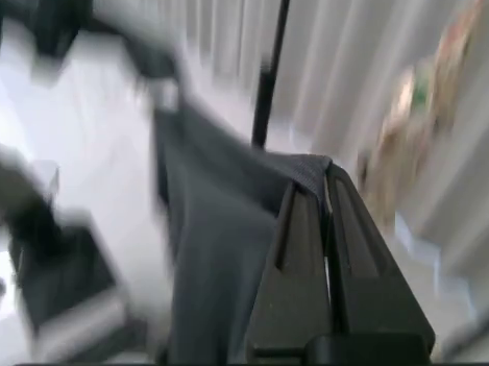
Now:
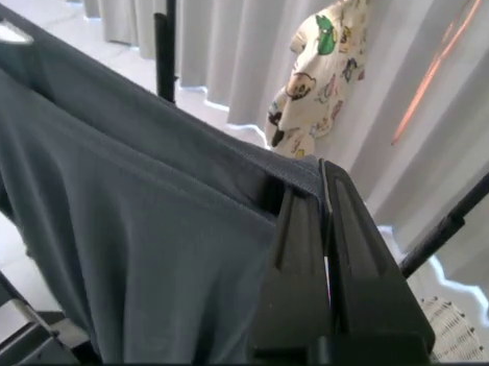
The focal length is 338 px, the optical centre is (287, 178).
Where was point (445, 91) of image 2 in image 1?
out of view
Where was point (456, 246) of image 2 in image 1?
out of view
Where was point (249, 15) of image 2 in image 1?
[342, 62]
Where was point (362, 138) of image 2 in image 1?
[443, 188]
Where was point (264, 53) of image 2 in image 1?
[352, 97]
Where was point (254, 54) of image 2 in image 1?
[342, 97]
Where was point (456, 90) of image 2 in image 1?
out of view
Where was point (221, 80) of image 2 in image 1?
[308, 119]
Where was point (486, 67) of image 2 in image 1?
out of view
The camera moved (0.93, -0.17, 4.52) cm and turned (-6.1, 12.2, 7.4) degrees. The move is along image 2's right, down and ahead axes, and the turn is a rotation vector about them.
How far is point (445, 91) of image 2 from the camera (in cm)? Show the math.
Same point in image 1: out of view, so can't triangulate
Depth ≈ 103.5 cm
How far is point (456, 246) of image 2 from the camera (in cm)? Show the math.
Same point in image 1: out of view, so can't triangulate
Depth ≈ 127.0 cm
